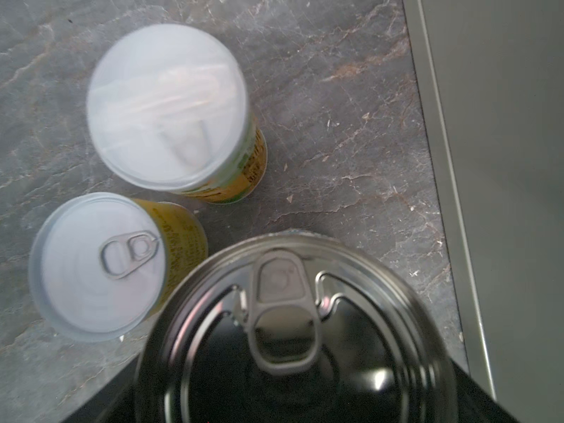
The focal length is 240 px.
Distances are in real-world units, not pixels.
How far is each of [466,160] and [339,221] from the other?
0.09 meters

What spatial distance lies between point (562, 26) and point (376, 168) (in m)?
0.11

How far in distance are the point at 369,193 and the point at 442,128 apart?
67 mm

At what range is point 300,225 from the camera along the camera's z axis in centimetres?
18.9

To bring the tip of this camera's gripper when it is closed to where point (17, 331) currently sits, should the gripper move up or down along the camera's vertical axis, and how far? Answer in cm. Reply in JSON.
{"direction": "down", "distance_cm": 4.1}

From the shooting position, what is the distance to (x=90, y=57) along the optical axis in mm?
209

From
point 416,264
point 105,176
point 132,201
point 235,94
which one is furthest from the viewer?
point 105,176

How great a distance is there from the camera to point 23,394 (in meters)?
0.20

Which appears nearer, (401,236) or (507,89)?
(507,89)

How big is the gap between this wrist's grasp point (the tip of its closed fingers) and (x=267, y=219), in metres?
0.11

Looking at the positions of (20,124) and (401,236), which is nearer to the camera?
(401,236)

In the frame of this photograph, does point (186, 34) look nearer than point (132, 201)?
Yes

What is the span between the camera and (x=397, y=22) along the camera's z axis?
0.630 feet

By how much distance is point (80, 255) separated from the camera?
13.8 centimetres

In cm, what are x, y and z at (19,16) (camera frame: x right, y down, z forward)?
(-23.1, -16.1, 21.5)

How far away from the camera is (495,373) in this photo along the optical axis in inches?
6.00

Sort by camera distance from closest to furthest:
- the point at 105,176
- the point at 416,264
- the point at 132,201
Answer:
the point at 132,201 < the point at 416,264 < the point at 105,176

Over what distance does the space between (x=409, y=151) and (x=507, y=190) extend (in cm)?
7.5

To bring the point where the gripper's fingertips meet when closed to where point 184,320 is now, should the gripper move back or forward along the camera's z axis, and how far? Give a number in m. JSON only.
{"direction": "back", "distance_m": 0.027}

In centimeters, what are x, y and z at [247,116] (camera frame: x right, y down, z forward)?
(-1.6, -4.2, 11.2)

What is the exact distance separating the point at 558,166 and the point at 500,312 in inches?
3.50

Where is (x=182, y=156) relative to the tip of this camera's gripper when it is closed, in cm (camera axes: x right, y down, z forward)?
(-4.9, -7.2, 1.5)

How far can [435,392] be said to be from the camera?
0.199 feet

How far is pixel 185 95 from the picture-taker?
0.362 ft

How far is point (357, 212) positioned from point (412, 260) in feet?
0.18

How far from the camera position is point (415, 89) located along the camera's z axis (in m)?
0.19

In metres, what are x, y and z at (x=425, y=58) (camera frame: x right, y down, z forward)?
(0.112, -0.111, 0.175)
